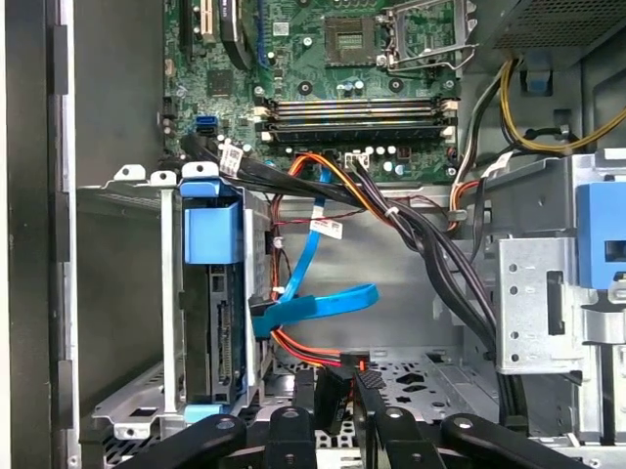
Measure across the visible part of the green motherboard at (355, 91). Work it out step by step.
Physical span ≈ 24.4 cm
Endpoints: (165, 91), (459, 91)
Span in the image = 459 - 165 = 294 px
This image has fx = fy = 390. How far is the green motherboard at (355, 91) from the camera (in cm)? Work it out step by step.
Distance from the camera = focal length · physical span / span in the image = 390 · 24.4 / 294 = 32.4 cm
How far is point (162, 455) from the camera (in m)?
0.093
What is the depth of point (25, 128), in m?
0.168
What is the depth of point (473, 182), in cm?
29.2
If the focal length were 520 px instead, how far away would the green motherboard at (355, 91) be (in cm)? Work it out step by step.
Distance from the camera = focal length · physical span / span in the image = 520 · 24.4 / 294 = 43.2 cm
